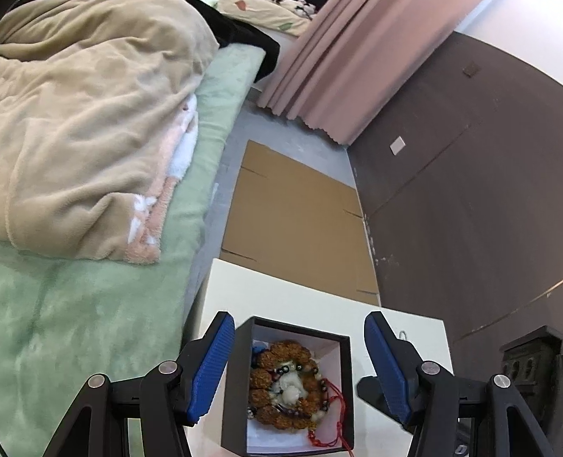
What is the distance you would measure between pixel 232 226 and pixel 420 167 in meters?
0.868

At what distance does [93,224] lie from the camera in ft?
0.674

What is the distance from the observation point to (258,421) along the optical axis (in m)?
0.192

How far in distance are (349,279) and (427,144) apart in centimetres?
73.7

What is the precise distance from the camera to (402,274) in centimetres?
97.2

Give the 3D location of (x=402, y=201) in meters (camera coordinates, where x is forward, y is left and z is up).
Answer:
(1.107, -0.554, 0.131)

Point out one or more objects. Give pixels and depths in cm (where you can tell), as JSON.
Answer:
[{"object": "green sheet", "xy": [41, 314]}, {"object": "beige blanket", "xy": [63, 123]}, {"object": "dark wall", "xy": [487, 208], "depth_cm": 69.4}, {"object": "red cord", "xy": [334, 442]}, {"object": "brown bead bracelet", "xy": [263, 377]}, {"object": "black jewelry box", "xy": [236, 382], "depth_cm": 18.1}]

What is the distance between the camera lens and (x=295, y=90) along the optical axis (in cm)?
134.5

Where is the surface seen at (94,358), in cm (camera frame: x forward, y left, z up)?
(16.2, 16.5, -10.7)

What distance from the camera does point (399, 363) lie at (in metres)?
0.072

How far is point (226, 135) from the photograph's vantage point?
1.527 ft

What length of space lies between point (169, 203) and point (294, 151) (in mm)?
1198

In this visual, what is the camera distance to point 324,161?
1.512 metres

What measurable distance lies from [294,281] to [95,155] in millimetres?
760

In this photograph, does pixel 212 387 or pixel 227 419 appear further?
pixel 227 419

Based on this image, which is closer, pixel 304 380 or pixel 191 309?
pixel 304 380

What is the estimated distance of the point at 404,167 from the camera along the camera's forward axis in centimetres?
116.1

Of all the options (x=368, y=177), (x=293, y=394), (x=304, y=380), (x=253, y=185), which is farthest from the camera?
(x=368, y=177)
